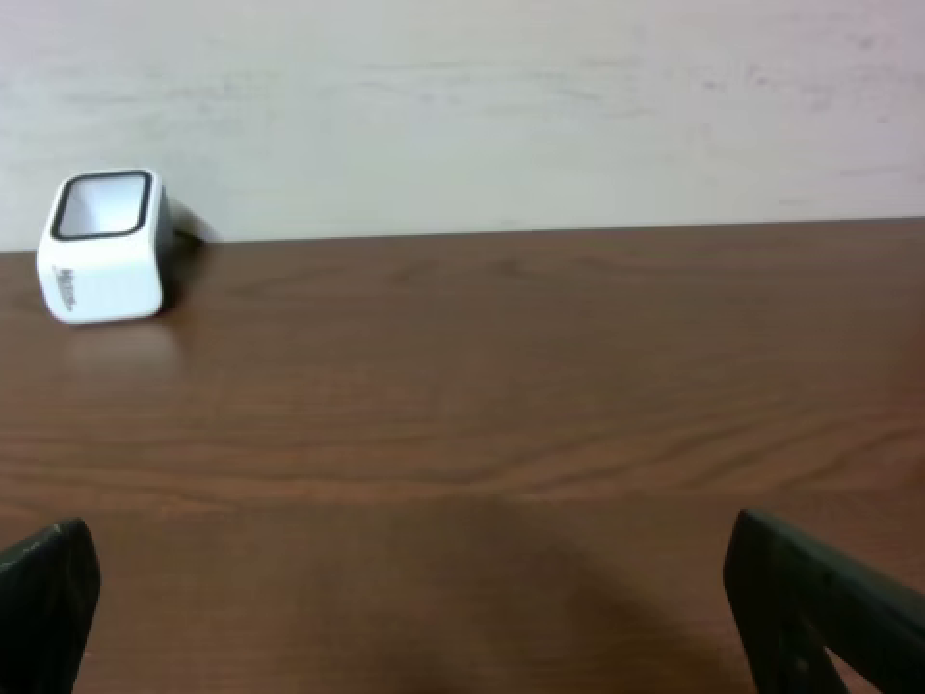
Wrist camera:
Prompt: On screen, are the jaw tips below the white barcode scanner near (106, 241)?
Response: Yes

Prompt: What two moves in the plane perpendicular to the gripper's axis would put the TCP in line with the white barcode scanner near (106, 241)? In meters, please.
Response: 0.225 m to the left, 0.053 m down

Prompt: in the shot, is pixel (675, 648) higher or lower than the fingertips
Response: Lower

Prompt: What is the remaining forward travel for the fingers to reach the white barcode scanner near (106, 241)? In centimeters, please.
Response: Approx. 38.5 cm

